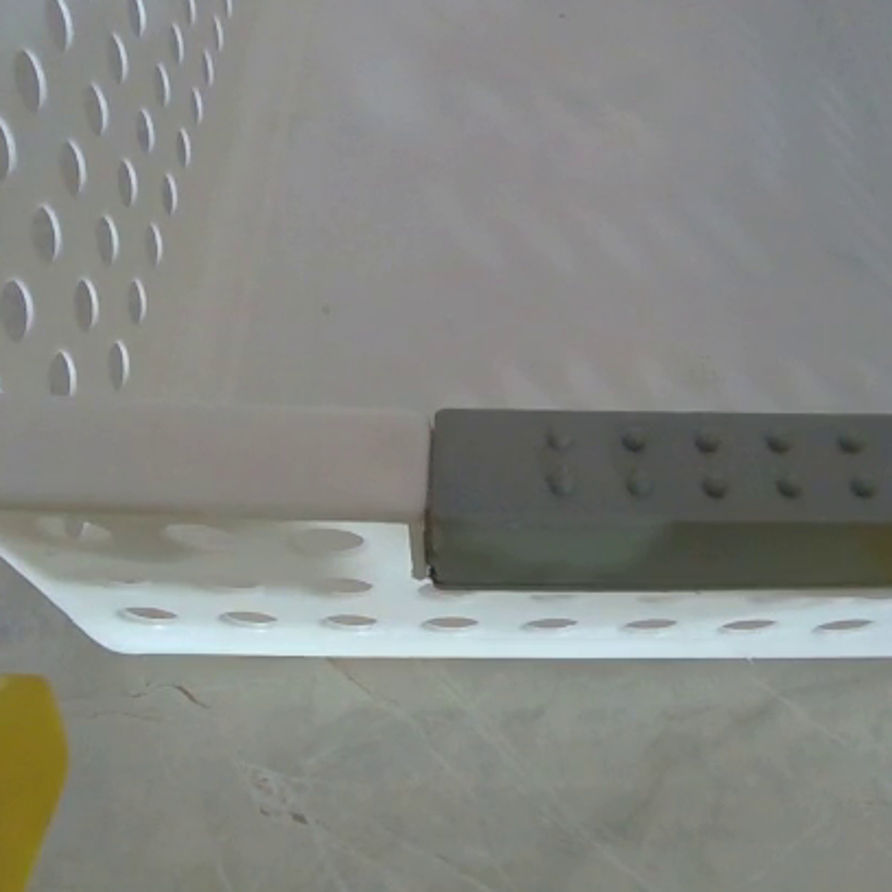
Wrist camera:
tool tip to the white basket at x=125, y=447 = 4.8 cm
